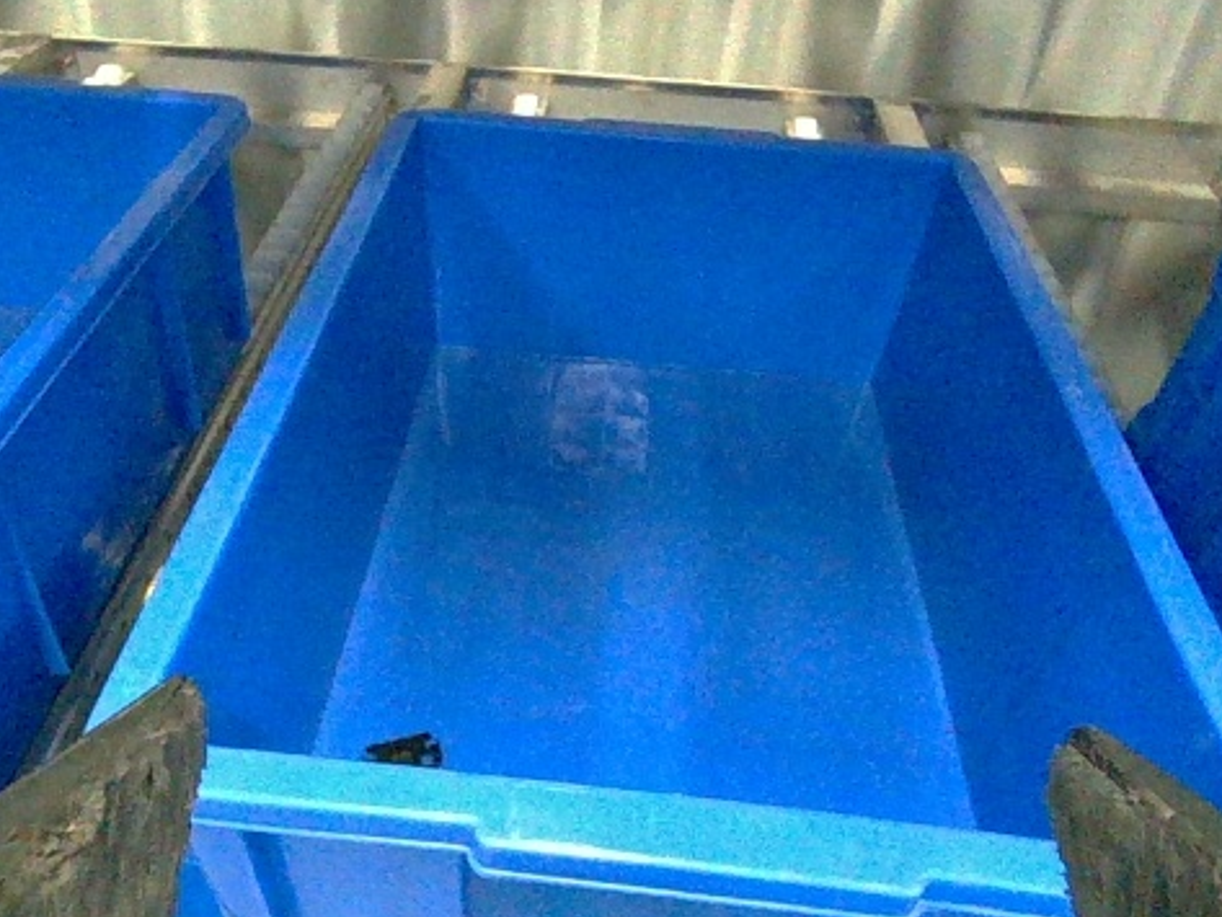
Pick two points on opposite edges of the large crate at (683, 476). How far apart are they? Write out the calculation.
Actual size ≈ 36.2 cm
Edge pixels: (190, 522), (1219, 637)
Apparent size = √((1219 - 190)² + (637 - 522)²) = 1035 px
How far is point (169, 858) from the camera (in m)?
0.094
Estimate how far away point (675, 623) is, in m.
0.570
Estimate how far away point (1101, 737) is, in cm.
9.5
